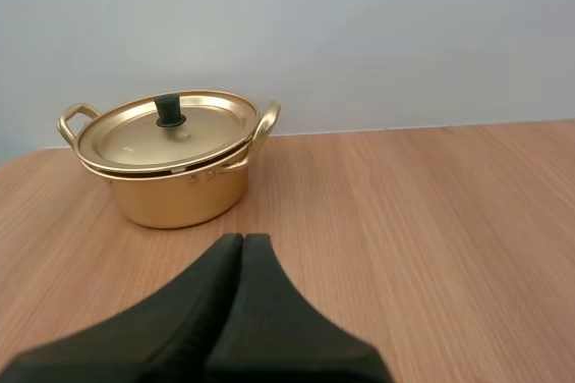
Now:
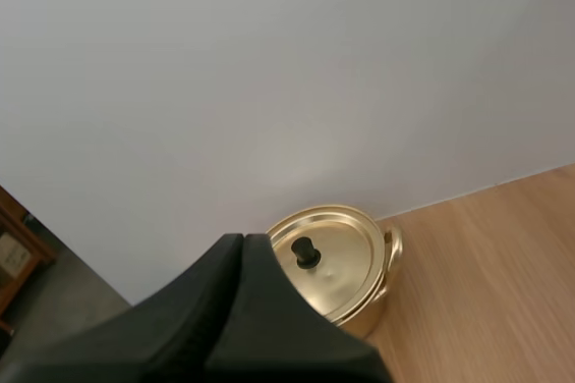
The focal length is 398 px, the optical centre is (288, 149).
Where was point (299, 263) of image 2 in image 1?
[159, 121]
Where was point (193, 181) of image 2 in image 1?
[68, 23]
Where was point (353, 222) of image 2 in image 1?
[232, 107]
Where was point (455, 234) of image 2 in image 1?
[334, 157]
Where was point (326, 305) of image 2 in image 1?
[173, 155]
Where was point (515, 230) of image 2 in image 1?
[392, 162]
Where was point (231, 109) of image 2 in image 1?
out of view
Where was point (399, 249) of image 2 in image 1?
[269, 121]
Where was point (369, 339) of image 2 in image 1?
[212, 223]
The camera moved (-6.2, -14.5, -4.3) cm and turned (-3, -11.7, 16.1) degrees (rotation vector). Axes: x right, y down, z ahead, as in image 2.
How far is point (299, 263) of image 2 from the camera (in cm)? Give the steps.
Match in image 1: (159, 121)
Lens distortion: small
Without the rotation = (159, 121) rotated by (3, 11.7, -16.1) degrees = (238, 126)
Shift in y = 126 - 263 = -137 px
Pixels from centre = 126 - 149 = -23 px
Depth = (focal length × move down - pixels from centre × move ahead) / shift = (398 × (-14.5) - (-23) × (-4.3)) / (-137) = (-5771 - 98.9) / (-137) = -5869.9 / (-137) = 42.8 cm
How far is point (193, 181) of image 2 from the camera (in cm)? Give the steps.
Match in image 1: (68, 23)
Lens distortion: small
Without the rotation = (68, 23) rotated by (3, 11.7, -16.1) degrees = (136, 63)
Shift in y = 63 - 181 = -118 px
Pixels from centre = 63 - 149 = -86 px
Depth = (focal length × move down - pixels from centre × move ahead) / shift = (398 × (-14.5) - (-86) × (-4.3)) / (-118) = (-5771 - 369.8) / (-118) = -6140.8 / (-118) = 52.0 cm
